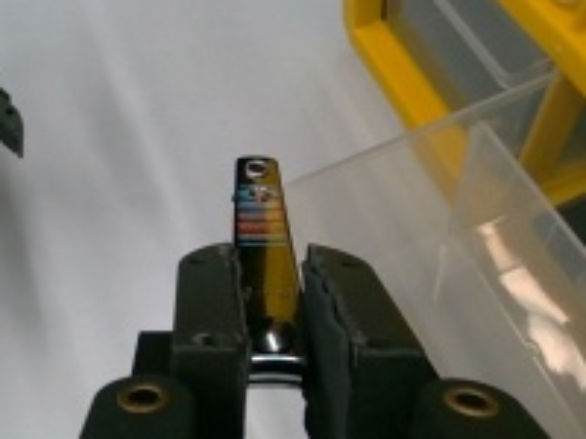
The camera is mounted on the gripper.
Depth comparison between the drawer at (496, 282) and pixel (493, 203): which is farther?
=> the drawer at (496, 282)
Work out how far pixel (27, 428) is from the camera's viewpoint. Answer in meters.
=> around 0.264 meters
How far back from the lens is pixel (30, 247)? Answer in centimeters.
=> around 31.1 centimeters
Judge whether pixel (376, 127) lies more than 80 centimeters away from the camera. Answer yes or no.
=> no
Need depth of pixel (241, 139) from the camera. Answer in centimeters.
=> around 34.2 centimeters
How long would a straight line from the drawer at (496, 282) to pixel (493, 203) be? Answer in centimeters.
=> around 7.0 centimeters
